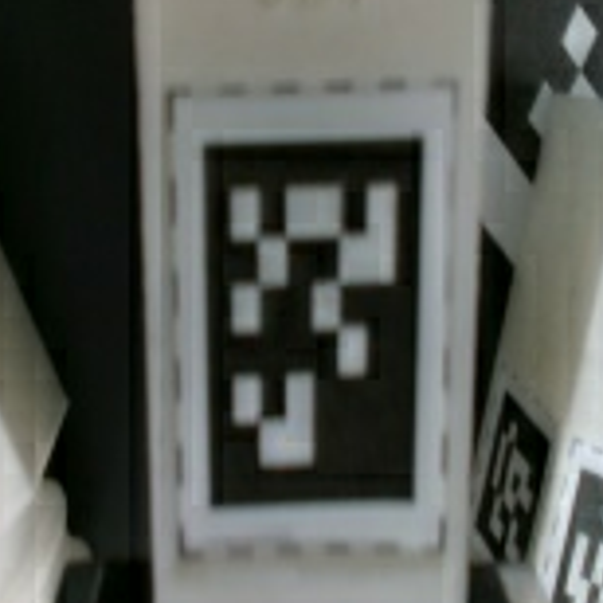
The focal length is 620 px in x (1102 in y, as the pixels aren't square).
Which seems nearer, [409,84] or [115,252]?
[409,84]

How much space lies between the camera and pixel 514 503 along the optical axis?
139mm

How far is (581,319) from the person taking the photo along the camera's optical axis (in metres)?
0.125

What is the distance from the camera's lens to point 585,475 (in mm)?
128

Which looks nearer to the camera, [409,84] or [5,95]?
[409,84]

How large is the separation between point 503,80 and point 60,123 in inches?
3.96

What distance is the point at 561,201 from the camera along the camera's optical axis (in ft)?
0.451

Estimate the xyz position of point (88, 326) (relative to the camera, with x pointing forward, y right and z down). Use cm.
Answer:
(13.9, -4.9, 0.3)

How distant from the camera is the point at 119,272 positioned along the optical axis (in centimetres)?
13.9

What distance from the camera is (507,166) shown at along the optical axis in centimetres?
14.9

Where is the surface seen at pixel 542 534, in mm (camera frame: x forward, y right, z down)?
(128, 48, 26)

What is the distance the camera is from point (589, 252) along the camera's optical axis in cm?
12.5

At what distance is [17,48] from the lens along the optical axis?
0.426ft

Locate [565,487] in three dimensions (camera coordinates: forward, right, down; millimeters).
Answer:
(127, 52, 21)

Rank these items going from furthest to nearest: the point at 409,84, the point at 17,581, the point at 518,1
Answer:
the point at 518,1
the point at 17,581
the point at 409,84

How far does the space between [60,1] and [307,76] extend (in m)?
0.091

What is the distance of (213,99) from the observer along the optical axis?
0.060m

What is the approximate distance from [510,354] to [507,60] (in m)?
0.038

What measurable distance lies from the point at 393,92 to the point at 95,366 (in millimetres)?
100

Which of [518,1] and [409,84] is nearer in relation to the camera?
[409,84]

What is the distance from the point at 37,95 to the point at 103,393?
4.1 centimetres

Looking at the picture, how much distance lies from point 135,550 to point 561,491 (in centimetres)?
9.5

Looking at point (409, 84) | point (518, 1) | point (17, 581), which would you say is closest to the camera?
point (409, 84)
